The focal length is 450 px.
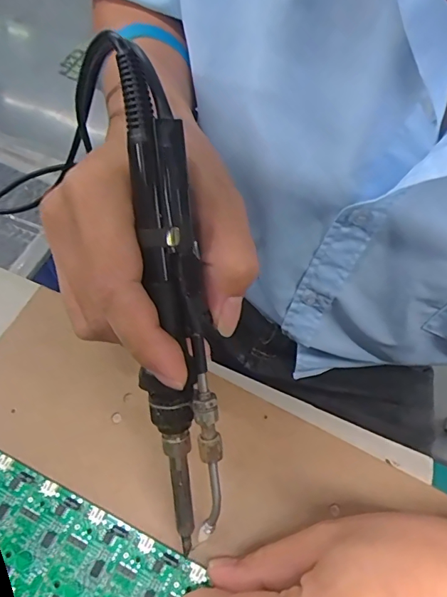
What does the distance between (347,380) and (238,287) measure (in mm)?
333

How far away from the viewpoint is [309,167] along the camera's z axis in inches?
11.07

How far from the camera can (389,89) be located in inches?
8.91

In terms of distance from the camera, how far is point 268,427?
0.840ft

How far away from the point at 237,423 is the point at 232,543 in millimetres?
61

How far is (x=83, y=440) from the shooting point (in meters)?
0.25

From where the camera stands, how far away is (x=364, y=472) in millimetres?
246

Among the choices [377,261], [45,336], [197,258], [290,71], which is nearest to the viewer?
[197,258]

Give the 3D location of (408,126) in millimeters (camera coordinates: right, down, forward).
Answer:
(98, -91, 236)

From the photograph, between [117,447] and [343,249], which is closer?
[117,447]

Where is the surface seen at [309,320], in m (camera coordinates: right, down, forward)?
(0.074, 0.019, 0.383)

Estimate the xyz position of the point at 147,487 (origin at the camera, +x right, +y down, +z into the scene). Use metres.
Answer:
(-0.040, 0.101, 0.237)

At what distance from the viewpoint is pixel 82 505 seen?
22.5 cm

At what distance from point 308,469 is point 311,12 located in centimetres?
23.5

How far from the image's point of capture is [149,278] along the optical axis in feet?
0.58

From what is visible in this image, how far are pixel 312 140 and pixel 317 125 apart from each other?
1.1cm

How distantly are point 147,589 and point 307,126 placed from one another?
256mm

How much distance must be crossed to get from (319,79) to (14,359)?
0.23m

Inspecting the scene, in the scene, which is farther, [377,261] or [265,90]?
[377,261]

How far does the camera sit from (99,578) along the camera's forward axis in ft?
0.70

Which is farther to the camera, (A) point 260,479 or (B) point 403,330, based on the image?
(B) point 403,330

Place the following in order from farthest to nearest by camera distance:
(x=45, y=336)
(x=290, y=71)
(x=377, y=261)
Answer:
(x=377, y=261) > (x=45, y=336) > (x=290, y=71)

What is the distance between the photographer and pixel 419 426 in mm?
493
